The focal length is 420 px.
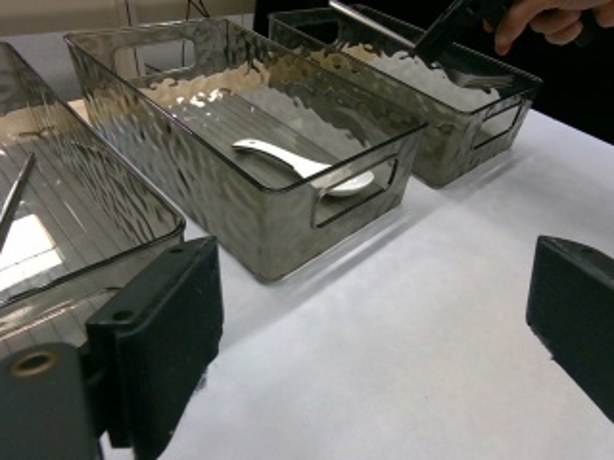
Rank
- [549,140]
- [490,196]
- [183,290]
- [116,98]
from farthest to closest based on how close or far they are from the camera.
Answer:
1. [549,140]
2. [490,196]
3. [116,98]
4. [183,290]

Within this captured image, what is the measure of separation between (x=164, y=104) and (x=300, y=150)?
0.503ft

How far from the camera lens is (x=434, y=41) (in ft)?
1.217

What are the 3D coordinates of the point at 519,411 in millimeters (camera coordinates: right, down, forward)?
(117, 100, 218)

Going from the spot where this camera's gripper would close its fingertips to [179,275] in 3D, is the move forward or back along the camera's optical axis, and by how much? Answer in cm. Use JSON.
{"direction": "back", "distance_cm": 3.3}

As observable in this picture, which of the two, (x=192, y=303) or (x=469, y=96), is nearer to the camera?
(x=192, y=303)

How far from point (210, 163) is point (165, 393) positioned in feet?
0.643

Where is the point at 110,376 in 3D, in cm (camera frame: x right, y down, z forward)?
(-3.0, 2.2, 6.6)

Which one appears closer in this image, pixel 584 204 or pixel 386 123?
pixel 386 123

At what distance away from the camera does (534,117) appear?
0.516 meters

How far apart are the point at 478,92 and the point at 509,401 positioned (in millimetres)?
343

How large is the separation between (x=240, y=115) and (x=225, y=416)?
0.309m

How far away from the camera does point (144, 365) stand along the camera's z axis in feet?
0.211

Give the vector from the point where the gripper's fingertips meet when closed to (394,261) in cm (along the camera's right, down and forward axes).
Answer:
(4.4, 1.5, 18.5)

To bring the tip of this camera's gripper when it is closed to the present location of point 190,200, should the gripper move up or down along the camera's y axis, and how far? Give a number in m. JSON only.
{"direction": "up", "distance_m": 0.028}

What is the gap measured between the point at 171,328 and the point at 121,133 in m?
0.310

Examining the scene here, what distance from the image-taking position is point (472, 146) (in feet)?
1.198

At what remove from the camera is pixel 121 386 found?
65 millimetres

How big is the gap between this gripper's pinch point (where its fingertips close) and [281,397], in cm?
13.5

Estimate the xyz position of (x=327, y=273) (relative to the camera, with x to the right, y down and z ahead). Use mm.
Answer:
(14, 29, 284)

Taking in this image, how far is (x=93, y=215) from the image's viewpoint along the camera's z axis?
11.89 inches

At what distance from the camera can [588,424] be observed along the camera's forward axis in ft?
0.703

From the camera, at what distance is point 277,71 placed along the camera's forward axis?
0.403m

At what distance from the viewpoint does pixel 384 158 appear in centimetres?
27.9

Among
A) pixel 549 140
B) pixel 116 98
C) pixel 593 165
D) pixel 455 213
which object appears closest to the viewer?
pixel 116 98

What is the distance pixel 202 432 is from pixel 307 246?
12.3 cm

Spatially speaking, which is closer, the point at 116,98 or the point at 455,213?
the point at 116,98
